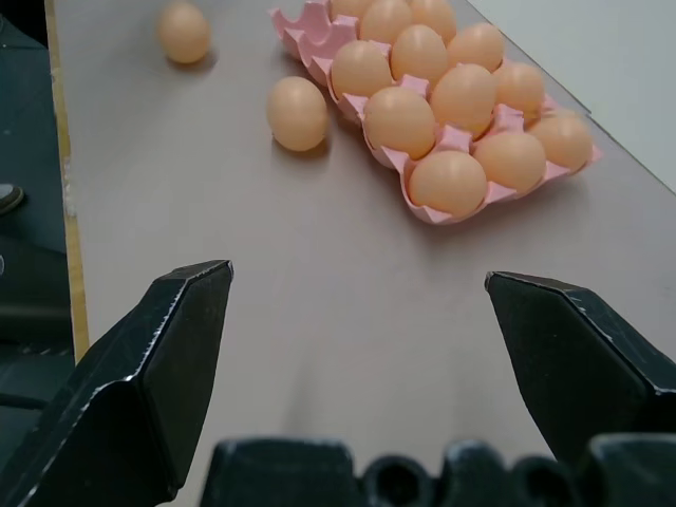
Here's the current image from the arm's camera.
Input: In this picture, how far from the camera is pixel [485, 158] in mm? No need to be exact. Spell it out.
Output: Two hundred thirty-seven millimetres
Input: In this picture, how far from the camera is pixel [139, 335] in mm? No need to be exact. Spell it out.
Output: Sixty-two millimetres
Input: In this picture, how far from the camera is pixel [555, 155] in mm? No need to be exact. Spell it out.
Output: Two hundred forty-five millimetres
